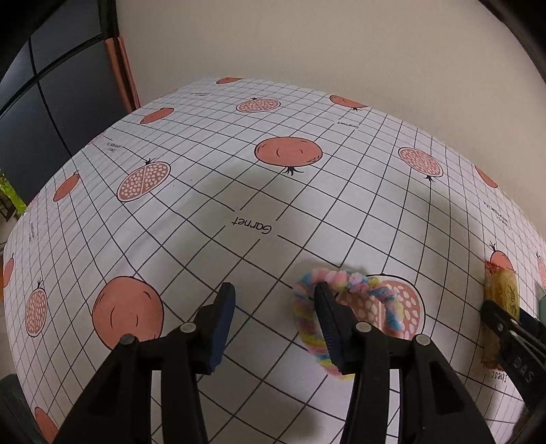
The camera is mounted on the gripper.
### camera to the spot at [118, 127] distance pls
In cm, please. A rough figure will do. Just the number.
31

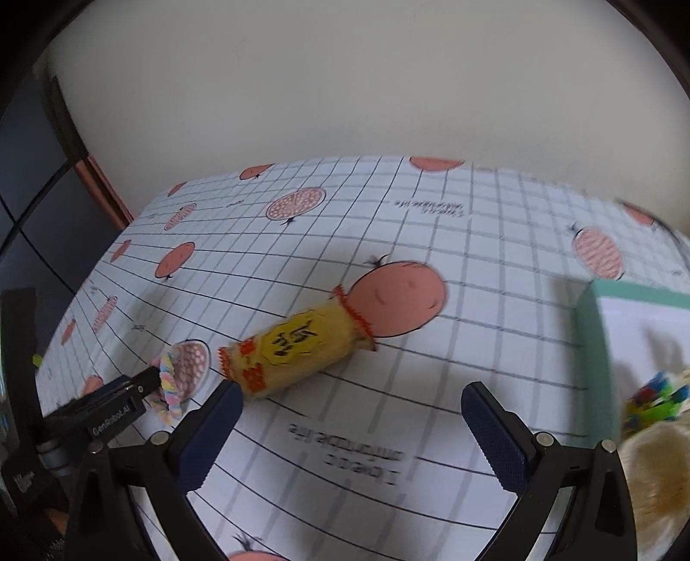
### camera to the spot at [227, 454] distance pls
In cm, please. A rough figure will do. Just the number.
14

